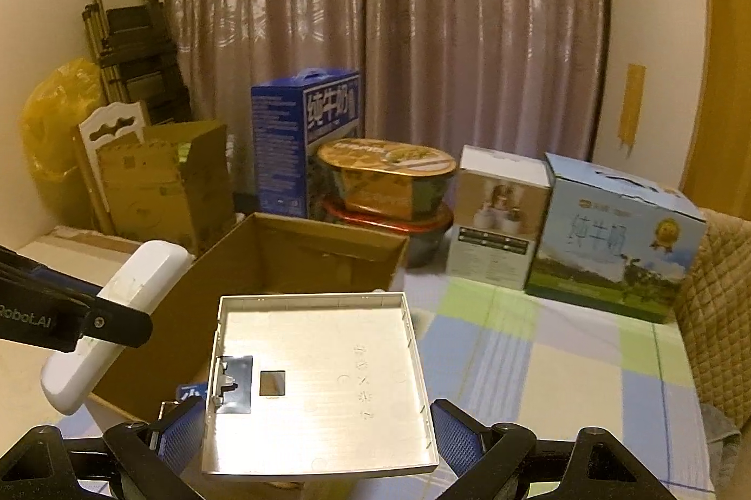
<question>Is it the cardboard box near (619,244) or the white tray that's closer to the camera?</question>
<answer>The white tray.</answer>
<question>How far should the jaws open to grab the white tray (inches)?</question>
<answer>3.2 in.</answer>
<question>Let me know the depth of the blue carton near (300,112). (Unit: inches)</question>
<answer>21.0 in.</answer>
